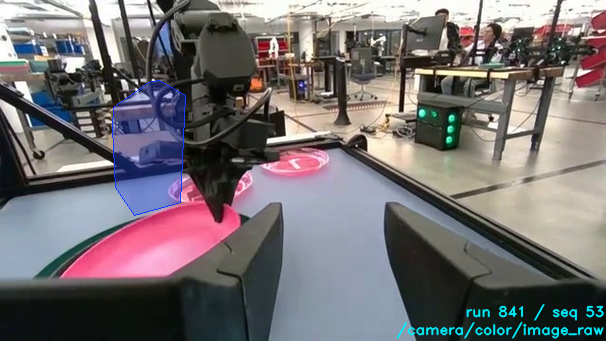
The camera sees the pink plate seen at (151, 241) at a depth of 0.39 meters.
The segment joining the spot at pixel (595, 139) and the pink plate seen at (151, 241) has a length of 4.40 meters.
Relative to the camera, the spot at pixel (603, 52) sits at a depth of 4.09 meters.
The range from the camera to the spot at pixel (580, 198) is 2.14 meters.
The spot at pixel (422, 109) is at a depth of 3.47 meters.
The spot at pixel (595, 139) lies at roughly 3.24 meters from the camera.
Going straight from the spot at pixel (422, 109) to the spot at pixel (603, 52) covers 2.89 meters.
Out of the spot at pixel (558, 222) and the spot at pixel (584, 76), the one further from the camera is the spot at pixel (584, 76).
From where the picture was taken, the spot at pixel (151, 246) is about 0.39 meters away.
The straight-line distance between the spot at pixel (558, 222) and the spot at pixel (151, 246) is 2.35 meters.
